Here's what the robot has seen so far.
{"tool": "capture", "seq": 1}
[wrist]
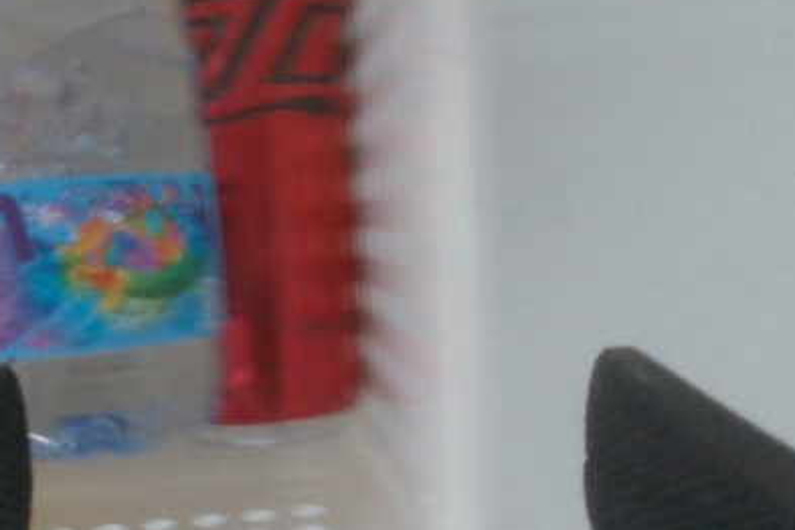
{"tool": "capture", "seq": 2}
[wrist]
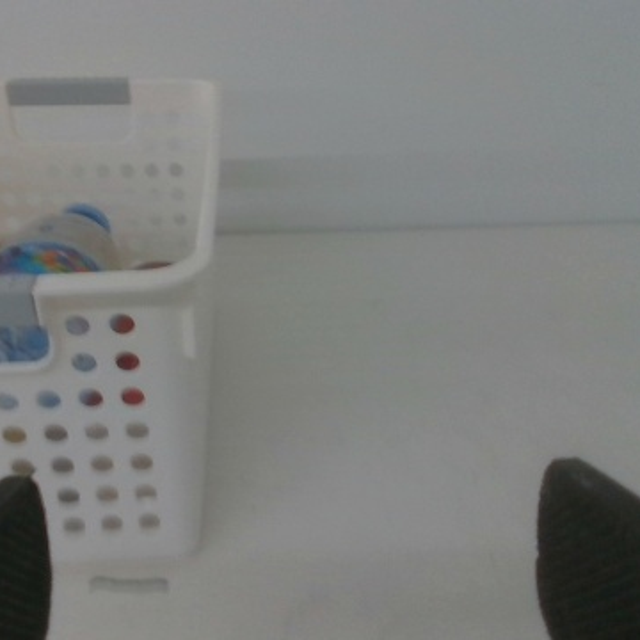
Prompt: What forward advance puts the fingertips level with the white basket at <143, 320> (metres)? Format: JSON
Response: {"result_m": 0.147}

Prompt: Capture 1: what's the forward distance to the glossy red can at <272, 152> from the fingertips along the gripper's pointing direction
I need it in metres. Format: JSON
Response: {"result_m": 0.142}

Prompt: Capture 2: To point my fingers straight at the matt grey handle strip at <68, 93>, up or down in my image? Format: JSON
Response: {"result": "up"}

